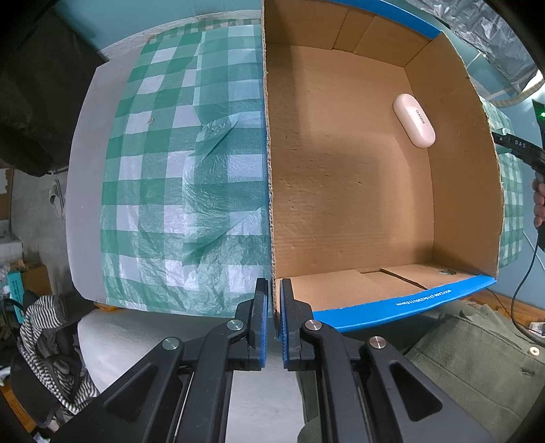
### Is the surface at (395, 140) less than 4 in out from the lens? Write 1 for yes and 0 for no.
0

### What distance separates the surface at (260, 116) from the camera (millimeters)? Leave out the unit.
200

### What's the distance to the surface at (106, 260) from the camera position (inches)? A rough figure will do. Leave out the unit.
8

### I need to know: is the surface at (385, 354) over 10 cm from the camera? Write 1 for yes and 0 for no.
0

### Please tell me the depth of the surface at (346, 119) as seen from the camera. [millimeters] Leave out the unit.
205

